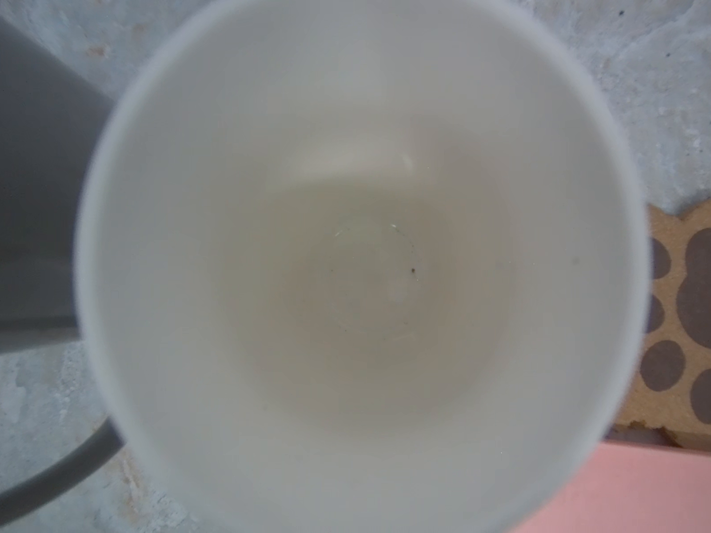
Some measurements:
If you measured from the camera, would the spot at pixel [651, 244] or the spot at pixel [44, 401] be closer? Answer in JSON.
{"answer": "spot at pixel [651, 244]"}
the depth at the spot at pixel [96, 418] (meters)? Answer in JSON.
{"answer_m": 0.161}
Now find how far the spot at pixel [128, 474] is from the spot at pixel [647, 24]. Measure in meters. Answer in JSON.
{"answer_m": 0.344}
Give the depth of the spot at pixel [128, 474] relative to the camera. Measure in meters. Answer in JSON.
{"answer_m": 0.159}
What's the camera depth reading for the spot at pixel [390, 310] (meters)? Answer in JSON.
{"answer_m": 0.137}
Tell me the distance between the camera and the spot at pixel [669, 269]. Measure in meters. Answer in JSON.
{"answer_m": 0.135}
